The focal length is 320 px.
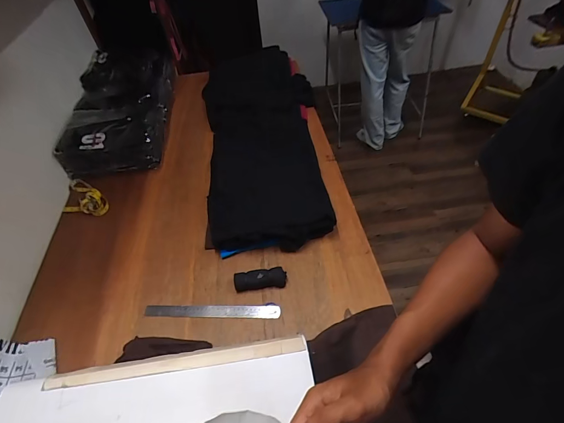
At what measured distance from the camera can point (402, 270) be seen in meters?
1.71

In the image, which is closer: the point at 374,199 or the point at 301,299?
the point at 301,299

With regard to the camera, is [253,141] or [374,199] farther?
[374,199]

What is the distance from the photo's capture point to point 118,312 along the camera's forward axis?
0.79 meters

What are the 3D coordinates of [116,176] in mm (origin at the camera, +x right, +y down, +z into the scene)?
(-559, -120, 1098)

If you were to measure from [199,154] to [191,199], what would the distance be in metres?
0.24

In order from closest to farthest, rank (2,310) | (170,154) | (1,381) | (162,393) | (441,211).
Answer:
(162,393), (1,381), (2,310), (170,154), (441,211)

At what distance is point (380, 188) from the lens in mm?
2147

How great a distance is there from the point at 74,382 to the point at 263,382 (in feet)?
1.01

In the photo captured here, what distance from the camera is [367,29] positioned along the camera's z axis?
199.4 cm

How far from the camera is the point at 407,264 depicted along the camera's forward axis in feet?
5.69

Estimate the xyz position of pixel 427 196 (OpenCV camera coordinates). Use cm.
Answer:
(94.9, -9.8, 211.5)

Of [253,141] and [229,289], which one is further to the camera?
[253,141]

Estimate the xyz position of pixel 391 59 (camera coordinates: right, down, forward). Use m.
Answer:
(0.701, -0.972, 2.079)

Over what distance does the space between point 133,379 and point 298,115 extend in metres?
1.00

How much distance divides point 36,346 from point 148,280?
0.869 ft

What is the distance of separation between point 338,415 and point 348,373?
0.171ft

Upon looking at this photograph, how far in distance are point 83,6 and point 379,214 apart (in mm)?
1757

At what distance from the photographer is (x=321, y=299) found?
77.8 centimetres

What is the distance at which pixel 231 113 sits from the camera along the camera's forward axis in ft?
4.07

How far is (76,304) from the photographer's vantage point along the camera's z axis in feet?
2.61

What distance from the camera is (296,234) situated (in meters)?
0.83

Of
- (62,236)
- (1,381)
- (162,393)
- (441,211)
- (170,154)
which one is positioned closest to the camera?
(162,393)
